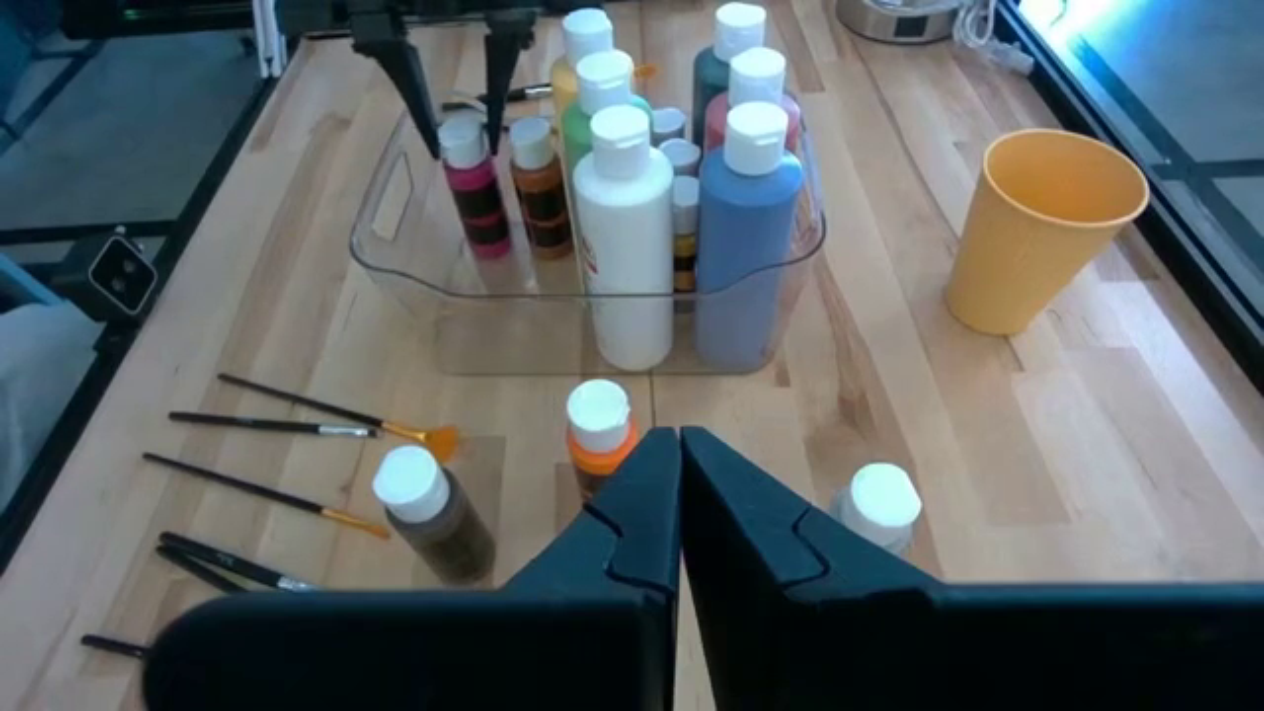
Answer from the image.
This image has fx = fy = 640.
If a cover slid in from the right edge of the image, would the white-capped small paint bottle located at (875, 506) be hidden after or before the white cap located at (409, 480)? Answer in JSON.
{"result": "before"}

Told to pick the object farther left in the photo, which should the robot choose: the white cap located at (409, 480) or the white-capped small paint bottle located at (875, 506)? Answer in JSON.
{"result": "the white cap"}

